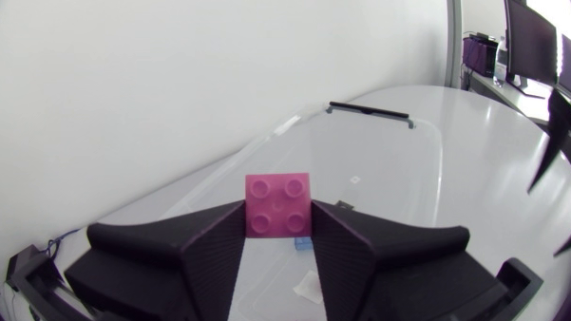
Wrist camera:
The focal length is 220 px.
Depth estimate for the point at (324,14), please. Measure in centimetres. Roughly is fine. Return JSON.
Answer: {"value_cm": 50}
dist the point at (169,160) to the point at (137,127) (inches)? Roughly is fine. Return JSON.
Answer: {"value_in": 4}
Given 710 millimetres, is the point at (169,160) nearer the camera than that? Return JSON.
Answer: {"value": true}
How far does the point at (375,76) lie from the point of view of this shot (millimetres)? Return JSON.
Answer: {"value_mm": 733}
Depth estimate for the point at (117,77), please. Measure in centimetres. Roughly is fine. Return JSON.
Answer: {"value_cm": 31}
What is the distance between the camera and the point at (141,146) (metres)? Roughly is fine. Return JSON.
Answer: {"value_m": 0.41}
